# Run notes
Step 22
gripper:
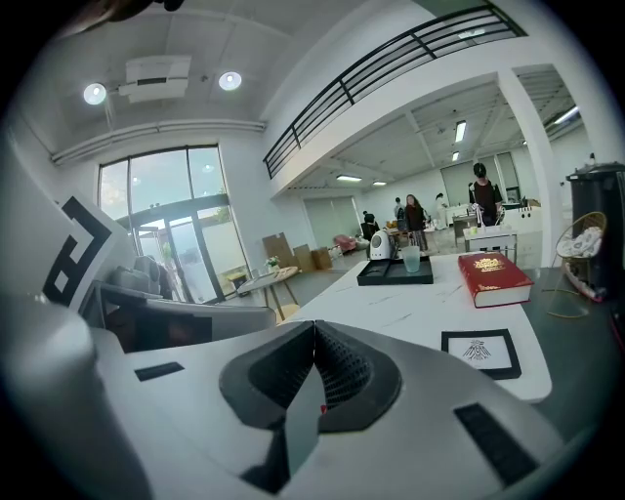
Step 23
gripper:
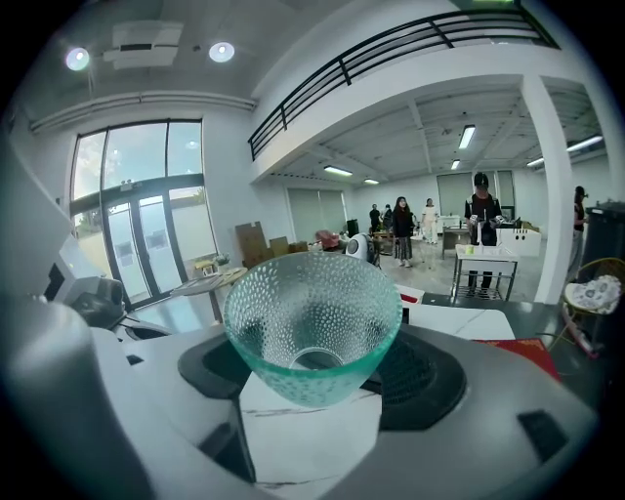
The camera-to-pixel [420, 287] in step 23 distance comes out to 2.05 m.
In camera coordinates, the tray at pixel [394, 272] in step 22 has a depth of 0.62 m.
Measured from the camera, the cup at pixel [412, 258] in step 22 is 0.54 m away.
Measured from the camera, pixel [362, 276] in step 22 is 0.60 m away.
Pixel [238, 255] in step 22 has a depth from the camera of 3.72 m.
